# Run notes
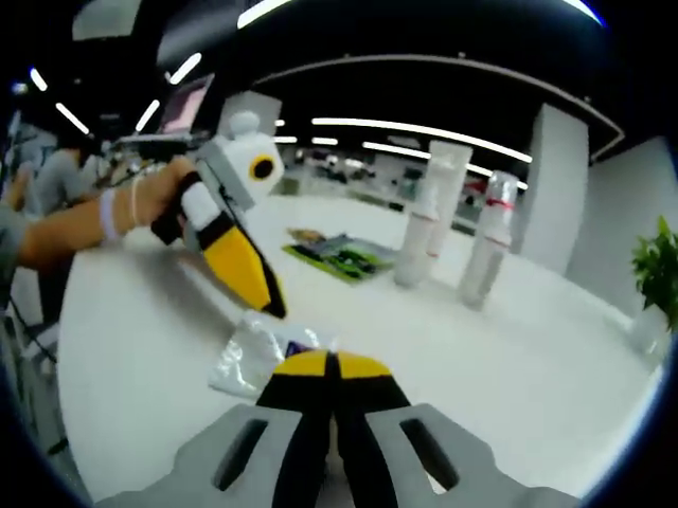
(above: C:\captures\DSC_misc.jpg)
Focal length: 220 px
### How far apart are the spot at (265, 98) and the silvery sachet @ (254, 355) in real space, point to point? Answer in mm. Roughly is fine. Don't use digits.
five thousand eighty-two millimetres

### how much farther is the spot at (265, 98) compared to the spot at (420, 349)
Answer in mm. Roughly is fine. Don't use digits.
three thousand five hundred seventy-two millimetres

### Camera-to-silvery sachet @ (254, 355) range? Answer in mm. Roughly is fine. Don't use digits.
one hundred nineteen millimetres

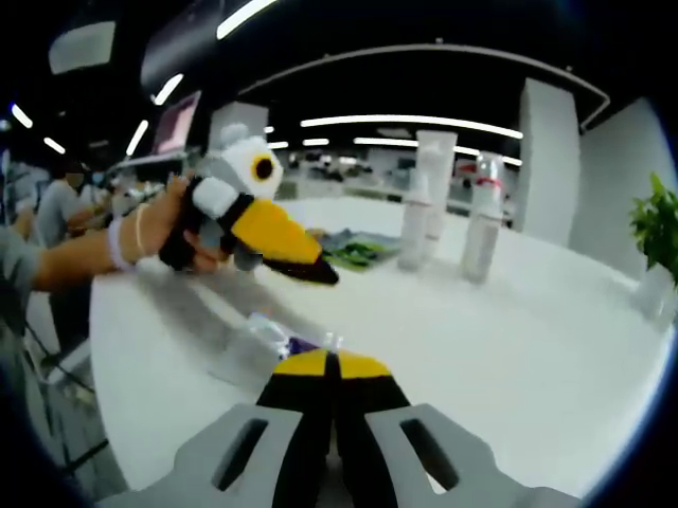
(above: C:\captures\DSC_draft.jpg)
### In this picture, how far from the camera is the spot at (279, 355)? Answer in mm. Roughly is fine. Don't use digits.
one hundred twenty-three millimetres

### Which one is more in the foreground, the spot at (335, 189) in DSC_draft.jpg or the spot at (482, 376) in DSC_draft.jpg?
the spot at (482, 376) in DSC_draft.jpg

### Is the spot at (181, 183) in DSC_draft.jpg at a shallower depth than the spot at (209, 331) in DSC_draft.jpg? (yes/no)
no

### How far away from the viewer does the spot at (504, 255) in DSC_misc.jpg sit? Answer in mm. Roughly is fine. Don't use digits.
one hundred ninety-nine millimetres

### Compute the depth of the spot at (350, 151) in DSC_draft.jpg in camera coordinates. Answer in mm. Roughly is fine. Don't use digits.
four thousand four hundred thirty-six millimetres

